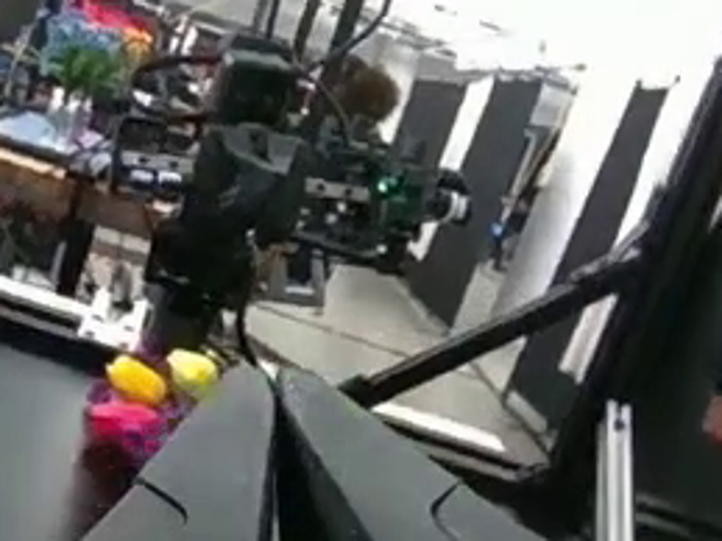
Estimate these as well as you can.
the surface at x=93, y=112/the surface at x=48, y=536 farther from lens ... surface at x=93, y=112
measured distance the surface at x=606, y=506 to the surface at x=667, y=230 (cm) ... 23.1
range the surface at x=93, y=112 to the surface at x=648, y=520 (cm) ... 163.4
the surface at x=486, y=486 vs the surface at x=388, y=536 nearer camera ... surface at x=388, y=536
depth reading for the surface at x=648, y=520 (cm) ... 85.6
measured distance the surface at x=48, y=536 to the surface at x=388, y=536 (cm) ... 46.0
